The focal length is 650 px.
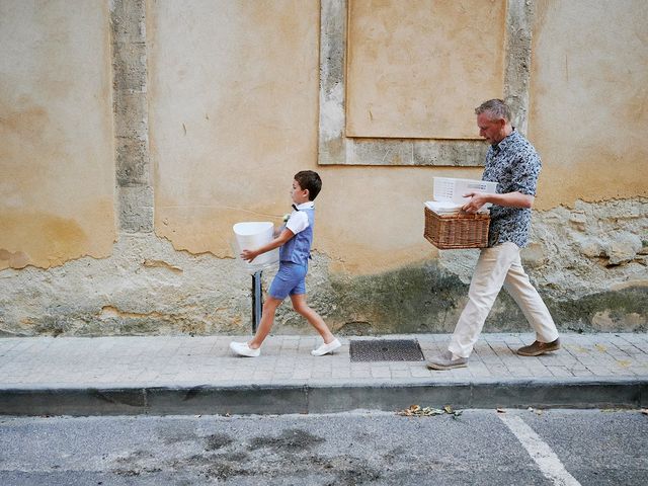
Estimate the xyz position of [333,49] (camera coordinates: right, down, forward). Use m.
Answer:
(0.08, -1.70, 5.69)

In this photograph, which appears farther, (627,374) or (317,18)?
(317,18)

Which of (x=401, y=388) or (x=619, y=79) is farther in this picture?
(x=619, y=79)

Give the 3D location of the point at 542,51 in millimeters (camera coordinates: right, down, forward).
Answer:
(1929, -1697, 5746)

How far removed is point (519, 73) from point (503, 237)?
177cm

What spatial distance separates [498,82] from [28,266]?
4562mm

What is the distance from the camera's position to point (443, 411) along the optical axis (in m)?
4.61

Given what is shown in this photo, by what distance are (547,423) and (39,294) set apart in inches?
176

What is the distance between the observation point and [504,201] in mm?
4582

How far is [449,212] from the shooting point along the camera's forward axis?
185 inches

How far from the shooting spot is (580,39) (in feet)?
18.8

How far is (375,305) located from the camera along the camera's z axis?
19.7 feet

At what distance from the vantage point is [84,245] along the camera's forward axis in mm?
5934

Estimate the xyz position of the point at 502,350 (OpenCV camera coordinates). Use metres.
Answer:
(1.50, 0.90, 5.44)

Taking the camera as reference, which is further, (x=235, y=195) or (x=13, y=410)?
(x=235, y=195)

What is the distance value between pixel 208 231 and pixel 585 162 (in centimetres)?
347

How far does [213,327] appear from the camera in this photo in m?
6.07

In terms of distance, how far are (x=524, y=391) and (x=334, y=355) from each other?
1.55 m

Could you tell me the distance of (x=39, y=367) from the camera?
5.18 m

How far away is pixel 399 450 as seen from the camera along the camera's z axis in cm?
402

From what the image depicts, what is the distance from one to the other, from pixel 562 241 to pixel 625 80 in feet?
4.99
